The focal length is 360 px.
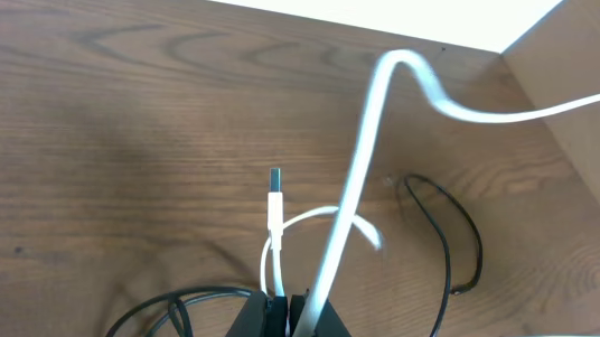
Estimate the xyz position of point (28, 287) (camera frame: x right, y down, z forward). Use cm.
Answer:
(-20.7, 9.0, 26.6)

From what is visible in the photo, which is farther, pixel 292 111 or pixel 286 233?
pixel 292 111

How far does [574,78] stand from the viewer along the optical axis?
2.461 feet

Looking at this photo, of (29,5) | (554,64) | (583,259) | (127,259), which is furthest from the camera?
(554,64)

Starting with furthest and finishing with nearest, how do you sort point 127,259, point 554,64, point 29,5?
point 554,64 > point 29,5 > point 127,259

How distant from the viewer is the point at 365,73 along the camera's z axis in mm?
596

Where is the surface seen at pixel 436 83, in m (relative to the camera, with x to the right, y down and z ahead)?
(0.234, -0.147, 0.637)

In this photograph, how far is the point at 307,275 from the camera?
1.227ft

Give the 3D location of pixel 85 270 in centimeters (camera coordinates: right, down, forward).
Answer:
(-17.5, 8.3, 28.8)

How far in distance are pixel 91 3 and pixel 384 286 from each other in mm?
474

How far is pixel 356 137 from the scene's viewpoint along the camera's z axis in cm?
51.0

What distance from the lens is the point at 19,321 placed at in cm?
25.3

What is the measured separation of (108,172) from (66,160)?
0.120 feet

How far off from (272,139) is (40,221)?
9.80 inches

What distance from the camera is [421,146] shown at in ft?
1.848

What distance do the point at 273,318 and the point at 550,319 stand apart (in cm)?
57.3

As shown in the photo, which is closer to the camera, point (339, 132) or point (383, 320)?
point (383, 320)

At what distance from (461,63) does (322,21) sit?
0.331 m

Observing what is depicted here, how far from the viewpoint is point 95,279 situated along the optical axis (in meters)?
0.288

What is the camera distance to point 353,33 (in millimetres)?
638

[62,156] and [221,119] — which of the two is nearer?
[62,156]

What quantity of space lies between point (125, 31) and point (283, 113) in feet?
0.694

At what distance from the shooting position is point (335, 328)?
6.7cm
